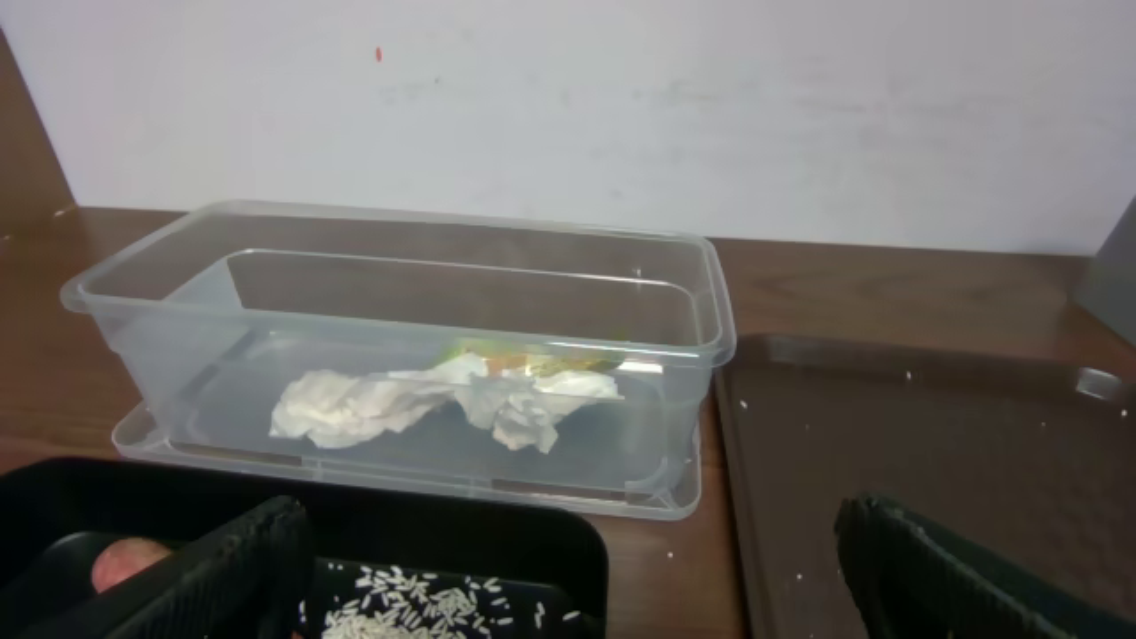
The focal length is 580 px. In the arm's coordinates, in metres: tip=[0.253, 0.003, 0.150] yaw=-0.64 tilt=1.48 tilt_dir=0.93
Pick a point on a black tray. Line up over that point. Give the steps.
Black tray: at (77, 503)
Going straight down, the gripper lands: below the picture
Error right in the picture ≈ -0.225 m
Error up in the picture ≈ 0.120 m
Picture right, in the arm's axes = (cos(yaw), sin(yaw)) = (cos(-0.64), sin(-0.64)) = (0.802, -0.597)
Picture up, in the arm's axes = (-sin(yaw), cos(yaw)) = (0.597, 0.802)
Move = error right * picture right + error up * picture up = -0.225 * (0.802, -0.597) + 0.120 * (0.597, 0.802) = (-0.109, 0.231) m
Goal = tip + move = (0.253, 0.003) + (-0.109, 0.231) = (0.144, 0.234) m
Distance to move = sqrt((-0.109)^2 + 0.231^2) = 0.255 m
Already lined up (within 0.02 m)? 0.255 >= 0.02, so no
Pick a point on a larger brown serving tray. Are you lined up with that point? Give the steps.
Larger brown serving tray: at (987, 437)
Going straight down, the gripper lands: below the picture
Error right in the picture ≈ 0.272 m
Error up in the picture ≈ 0.207 m
Picture right, in the arm's axes = (cos(yaw), sin(yaw)) = (cos(-0.64), sin(-0.64)) = (0.802, -0.597)
Picture up, in the arm's axes = (-sin(yaw), cos(yaw)) = (0.597, 0.802)
Move = error right * picture right + error up * picture up = 0.272 * (0.802, -0.597) + 0.207 * (0.597, 0.802) = (0.342, 0.004) m
Goal = tip + move = (0.253, 0.003) + (0.342, 0.004) = (0.595, 0.007) m
Distance to move = sqrt(0.342^2 + 0.004^2) = 0.342 m
Lined up (within 0.02 m)? 0.342 >= 0.02, so no
